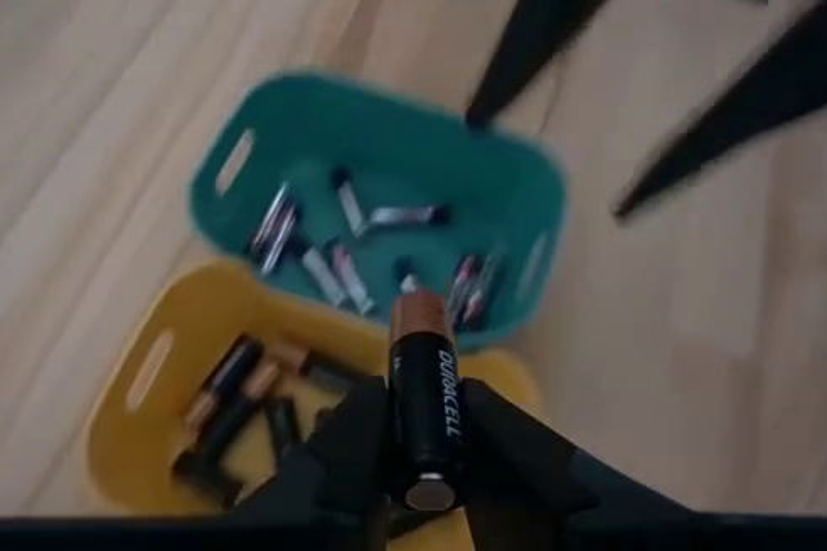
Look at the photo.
Taking the yellow tray at pixel (x=216, y=307) as the starting point, is the teal tray at pixel (x=314, y=123) up or down in the frame?
1: up
2: down
Answer:
1
Consider the black-and-copper cylindrical battery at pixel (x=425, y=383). Is the yellow tray at pixel (x=216, y=307) to its right or its left in the image?
1: right
2: left
Answer:
2
Is the width of the black-and-copper cylindrical battery shorter than 0.03 m?
1: No
2: Yes
Answer:
2
compared to the black-and-copper cylindrical battery, is the yellow tray at pixel (x=216, y=307) farther from or closer to the camera?
1: farther
2: closer
Answer:
1
Measured from the black-and-copper cylindrical battery, is the teal tray at pixel (x=314, y=123) up or down in the camera frame?
1: down
2: up
Answer:
2
Taking the black-and-copper cylindrical battery as the reference, is the teal tray at pixel (x=314, y=123) farther or closer from the camera's point of view?
1: closer
2: farther
Answer:
2
